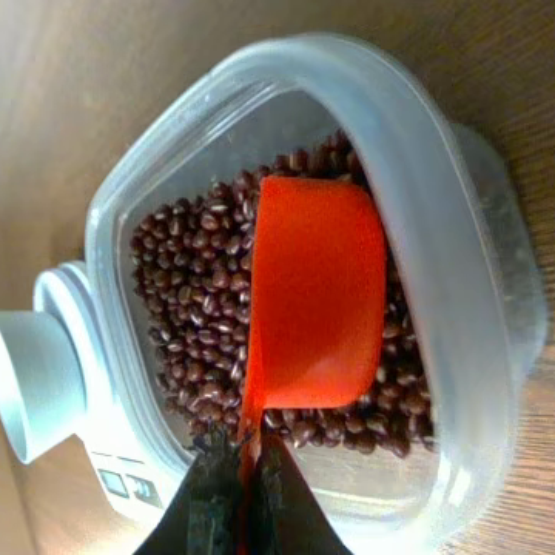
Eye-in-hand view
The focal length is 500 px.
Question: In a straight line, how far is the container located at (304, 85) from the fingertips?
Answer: 7 cm

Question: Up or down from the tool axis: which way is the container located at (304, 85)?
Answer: up

